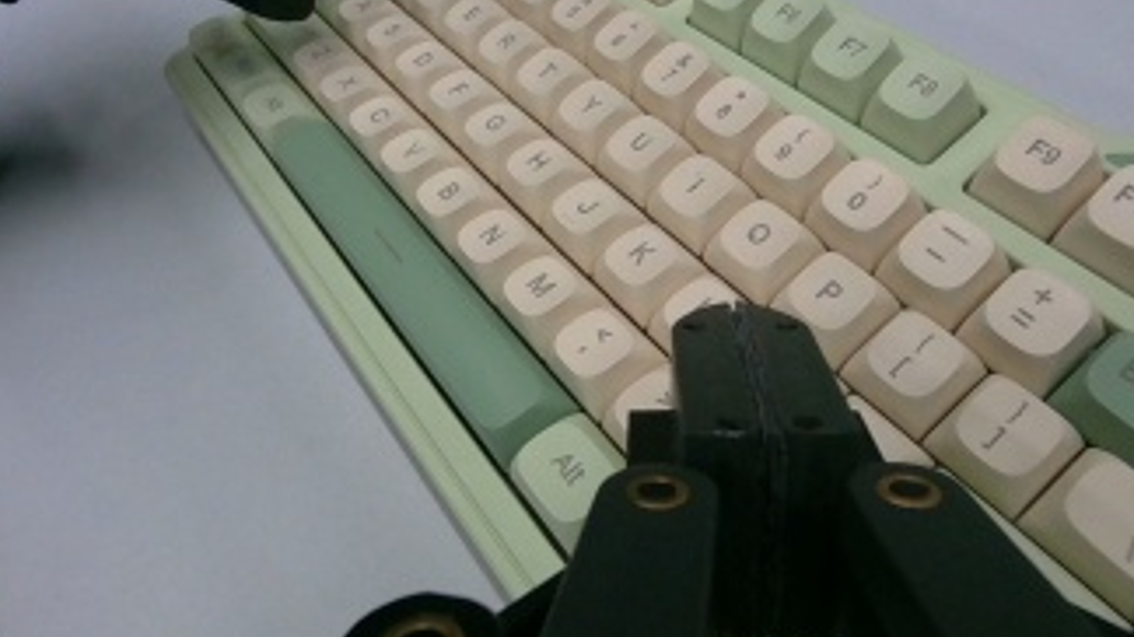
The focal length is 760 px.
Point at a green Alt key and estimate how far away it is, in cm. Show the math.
Location: (565, 470)
Opposite edges: (534, 507), (604, 449)
Span in pixels = √((604 − 534)² + (507 − 449)²) = 91 px
True span ≈ 1.5 cm
Depth = focal length × true span ÷ span in pixels = 760 × 1.5 ÷ 91 = 12.5 cm
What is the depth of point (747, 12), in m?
0.179
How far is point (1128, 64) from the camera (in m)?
0.198
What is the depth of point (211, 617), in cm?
15.7
